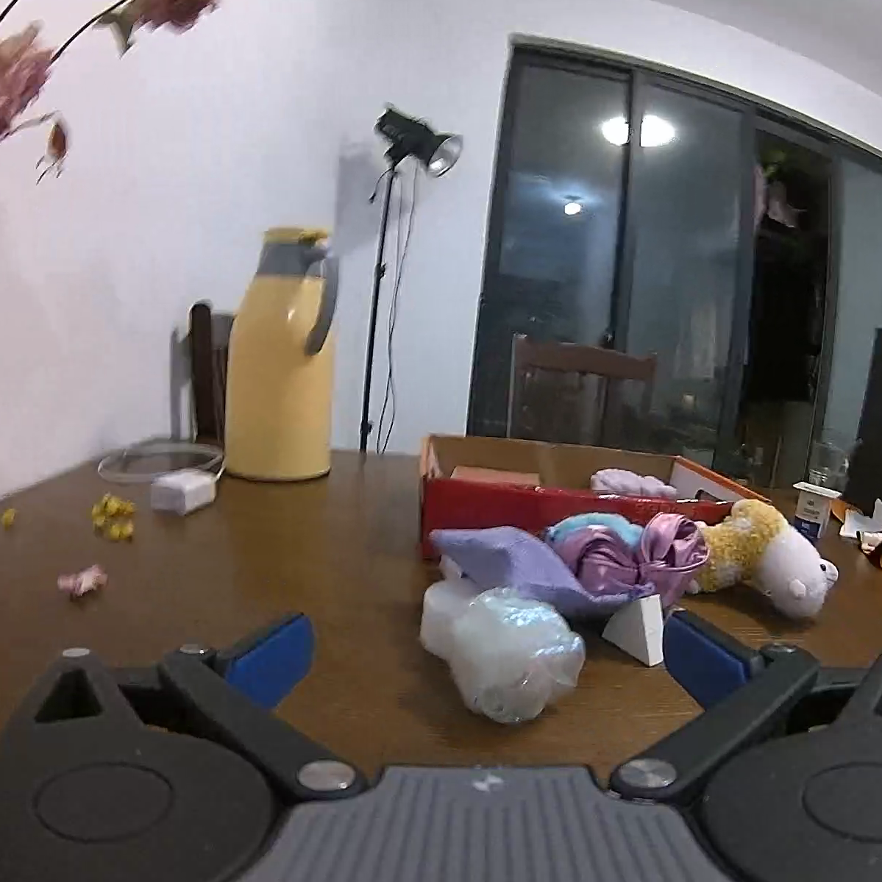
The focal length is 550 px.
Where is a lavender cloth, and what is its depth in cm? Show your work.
Location: (522, 571)
Opposite edges: (430, 536), (629, 602)
Size in the image = √((629 - 430)² + (602 - 536)²) = 210 px
Actual size ≈ 13.0 cm
Depth = focal length · actual size / size in the image = 550 · 13.0 / 210 = 34.0 cm
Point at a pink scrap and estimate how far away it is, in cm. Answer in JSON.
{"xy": [82, 580], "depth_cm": 30.1}
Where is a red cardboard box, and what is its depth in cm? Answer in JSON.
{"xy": [492, 504], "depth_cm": 44.6}
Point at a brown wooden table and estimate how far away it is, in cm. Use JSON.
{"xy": [146, 577], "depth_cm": 34.6}
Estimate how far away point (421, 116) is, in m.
1.850
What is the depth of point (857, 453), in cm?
78.8
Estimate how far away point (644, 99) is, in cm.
194.6
